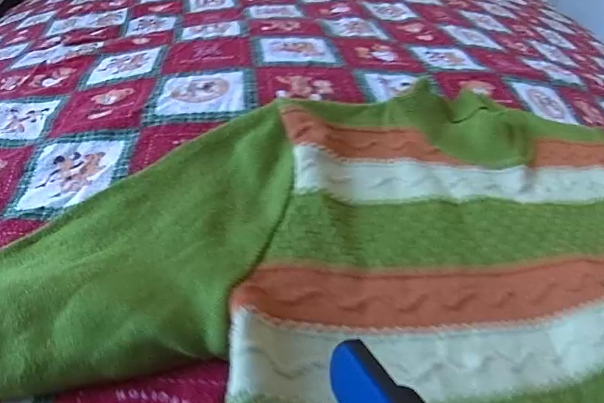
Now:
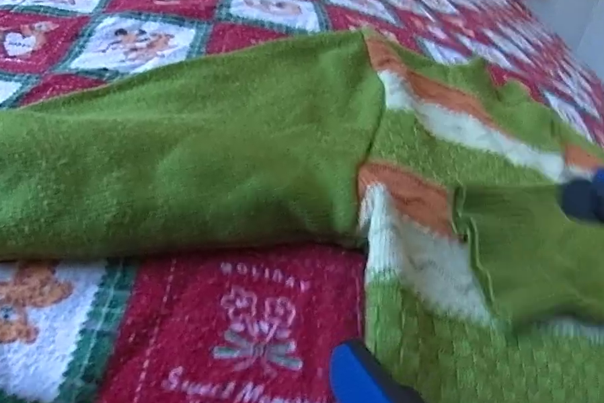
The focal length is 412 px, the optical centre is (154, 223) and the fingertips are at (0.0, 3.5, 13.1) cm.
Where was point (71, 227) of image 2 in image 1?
out of view
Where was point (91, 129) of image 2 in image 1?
[7, 296]
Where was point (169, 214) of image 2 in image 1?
[63, 364]
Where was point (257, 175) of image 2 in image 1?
[133, 317]
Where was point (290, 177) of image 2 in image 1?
[166, 311]
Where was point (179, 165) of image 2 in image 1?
[70, 319]
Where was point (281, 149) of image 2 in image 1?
[168, 278]
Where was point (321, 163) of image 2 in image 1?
[200, 287]
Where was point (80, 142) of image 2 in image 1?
out of view
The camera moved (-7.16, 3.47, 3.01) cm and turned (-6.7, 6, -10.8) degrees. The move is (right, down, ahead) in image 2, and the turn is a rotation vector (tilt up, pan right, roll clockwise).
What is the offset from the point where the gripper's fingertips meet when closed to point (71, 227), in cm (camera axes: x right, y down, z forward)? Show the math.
Same point in image 1: out of view, so can't triangulate
Depth by eye ≈ 13.8 cm
Right of the camera = (x − centre x) × depth ÷ focal length = (71 − 154) × 13.8 ÷ 412 = -2.8 cm
Down from the camera = (y − centre y) × depth ÷ focal length = (227 − 223) × 13.8 ÷ 412 = 0.1 cm
From the fingertips = (right, down, depth) − fingertips = (-2.8, 0.1, 13.8) − (0.0, 3.5, 13.1) = (-2.8, -3.4, 0.7) cm
Between the fingers? no
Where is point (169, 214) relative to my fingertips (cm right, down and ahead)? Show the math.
Same point in image 1: (63, 364)
Lens distortion: small
Corrected for the turn = (63, 364) rotated by (6.7, -6, 10.8) degrees = (0, 292)
Shift in x = 0 − 169 = -169 px
Pixels from centre = 0 − 154 = -154 px
Depth = (focal length × move right − pixels from centre × move ahead) ÷ shift = (412 × (-7.16) − (-154) × 3.01) ÷ (-169) = (-2949.92 − (-463.54)) ÷ (-169) = -2486.38 ÷ (-169) = 14.7 cm
Right of the camera = (x − centre x) × depth ÷ focal length = (169 − 154) × 14.7 ÷ 412 = 0.5 cm
Down from the camera = (y − centre y) × depth ÷ focal length = (214 − 223) × 14.7 ÷ 412 = -0.3 cm
From the fingertips = (right, down, depth) − fingertips = (0.5, -0.3, 14.7) − (0.0, 3.5, 13.1) = (0.5, -3.8, 1.6) cm
Between the fingers? no
